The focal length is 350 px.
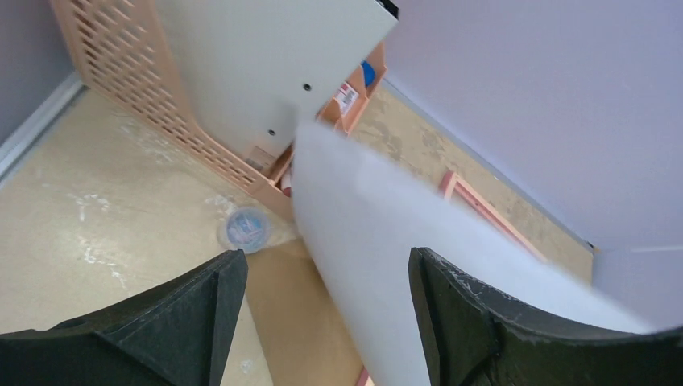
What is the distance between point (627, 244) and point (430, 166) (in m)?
0.620

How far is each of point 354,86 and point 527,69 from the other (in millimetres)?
280

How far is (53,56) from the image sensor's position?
0.383 meters

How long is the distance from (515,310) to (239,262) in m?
0.101

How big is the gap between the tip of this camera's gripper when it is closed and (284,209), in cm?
34.1

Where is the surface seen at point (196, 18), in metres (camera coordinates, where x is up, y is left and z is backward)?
(0.163, 0.136, -0.312)

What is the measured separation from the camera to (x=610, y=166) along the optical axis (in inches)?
26.47

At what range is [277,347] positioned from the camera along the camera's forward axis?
0.478 metres

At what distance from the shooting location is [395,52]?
0.623 metres

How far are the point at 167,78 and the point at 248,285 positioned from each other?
0.279 meters

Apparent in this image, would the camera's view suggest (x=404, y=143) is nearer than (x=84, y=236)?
No

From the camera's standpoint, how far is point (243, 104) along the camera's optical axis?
0.381m

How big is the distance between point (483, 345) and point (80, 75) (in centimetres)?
52.2

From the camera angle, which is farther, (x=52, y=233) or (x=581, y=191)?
(x=581, y=191)

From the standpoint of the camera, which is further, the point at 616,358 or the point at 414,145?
the point at 414,145

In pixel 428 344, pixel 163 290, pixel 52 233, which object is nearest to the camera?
pixel 163 290

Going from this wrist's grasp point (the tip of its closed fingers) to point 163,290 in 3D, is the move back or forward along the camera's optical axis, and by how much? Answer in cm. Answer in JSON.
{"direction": "back", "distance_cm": 5.2}

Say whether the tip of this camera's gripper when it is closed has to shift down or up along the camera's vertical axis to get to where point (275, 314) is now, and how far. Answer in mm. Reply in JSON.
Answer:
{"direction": "down", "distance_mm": 142}

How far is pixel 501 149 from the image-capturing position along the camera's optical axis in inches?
29.19

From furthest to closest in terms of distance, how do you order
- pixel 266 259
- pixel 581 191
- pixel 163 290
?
1. pixel 581 191
2. pixel 266 259
3. pixel 163 290

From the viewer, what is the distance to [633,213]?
2.510 feet

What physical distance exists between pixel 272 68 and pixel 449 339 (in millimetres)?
305

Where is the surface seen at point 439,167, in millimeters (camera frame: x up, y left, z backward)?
(58, -186, -697)

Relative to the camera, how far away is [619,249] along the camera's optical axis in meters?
0.911

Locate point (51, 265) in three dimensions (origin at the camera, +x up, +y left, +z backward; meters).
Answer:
(-0.077, 0.327, -0.378)

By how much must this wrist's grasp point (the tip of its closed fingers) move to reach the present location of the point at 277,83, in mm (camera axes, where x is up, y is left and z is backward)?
(140, 62, -201)

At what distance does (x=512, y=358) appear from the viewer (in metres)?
0.062
